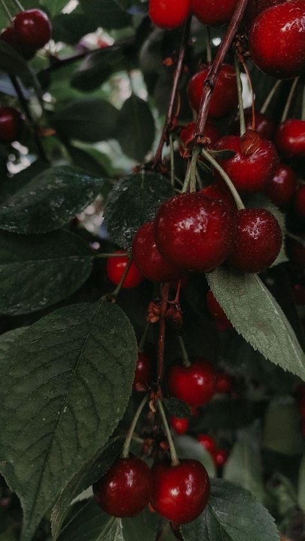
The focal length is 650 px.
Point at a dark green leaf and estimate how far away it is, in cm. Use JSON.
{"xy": [134, 204], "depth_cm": 22.3}
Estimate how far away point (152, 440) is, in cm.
21.9
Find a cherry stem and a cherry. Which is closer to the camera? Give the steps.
Cherry stem: at (168, 435), depth: about 21.2 cm
Cherry: at (194, 231), depth: about 16.8 cm
Depths: 16.8 < 21.2
Closer to the camera: cherry
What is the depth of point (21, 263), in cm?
23.1
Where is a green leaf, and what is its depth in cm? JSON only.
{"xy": [231, 516], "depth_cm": 22.5}
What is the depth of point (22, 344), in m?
0.198
